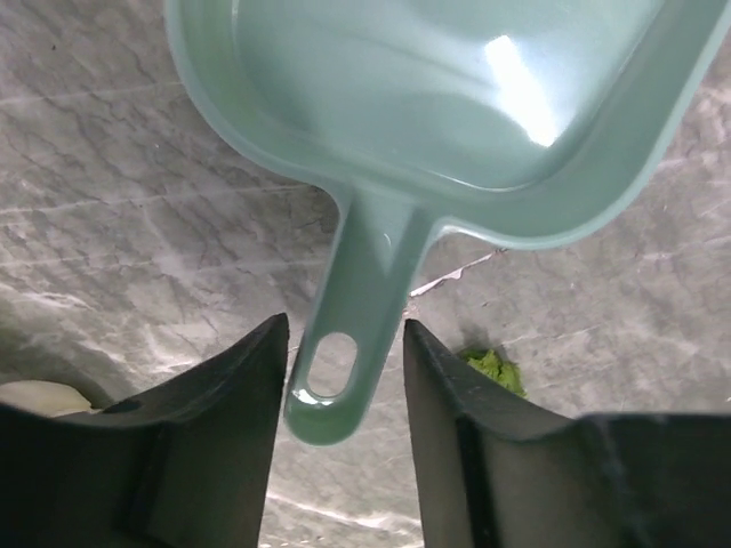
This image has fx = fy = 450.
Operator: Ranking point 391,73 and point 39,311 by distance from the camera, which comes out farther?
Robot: Point 39,311.
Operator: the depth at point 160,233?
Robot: 15.9 cm.
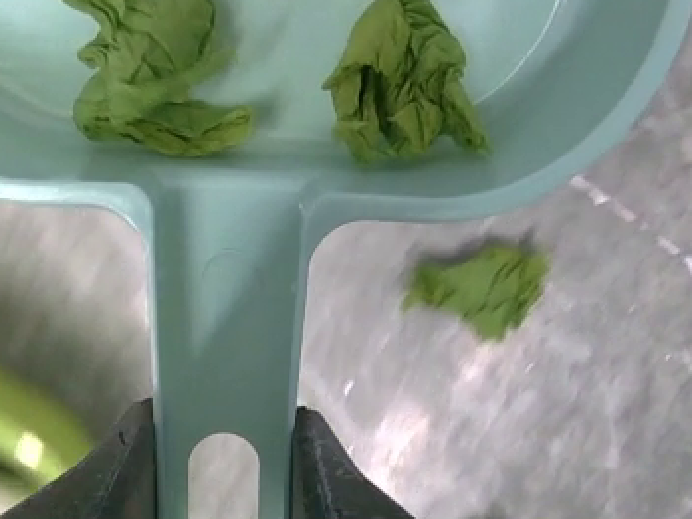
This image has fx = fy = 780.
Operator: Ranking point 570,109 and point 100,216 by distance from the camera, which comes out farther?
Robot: Point 100,216.
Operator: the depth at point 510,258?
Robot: 31.8 cm.
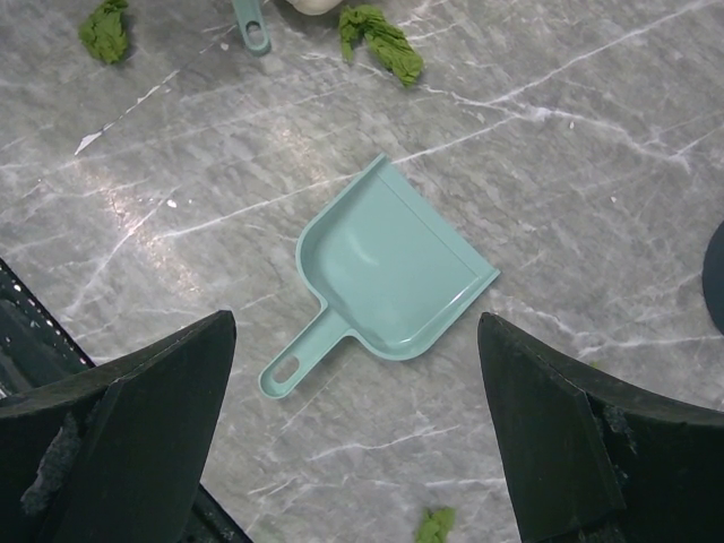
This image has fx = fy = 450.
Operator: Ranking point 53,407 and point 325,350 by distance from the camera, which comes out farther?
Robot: Point 325,350.
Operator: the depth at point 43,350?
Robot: 36.0 cm.
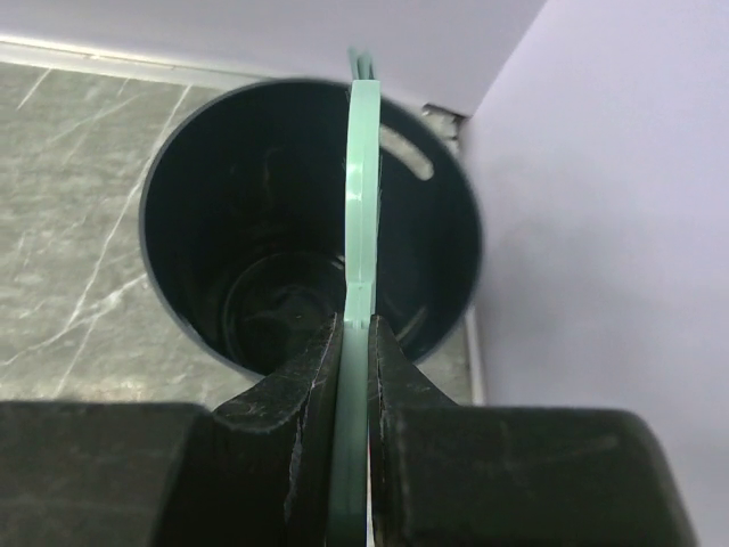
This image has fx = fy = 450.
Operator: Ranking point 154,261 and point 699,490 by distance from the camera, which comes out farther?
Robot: Point 699,490.
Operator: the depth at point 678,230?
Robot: 29.9 cm.
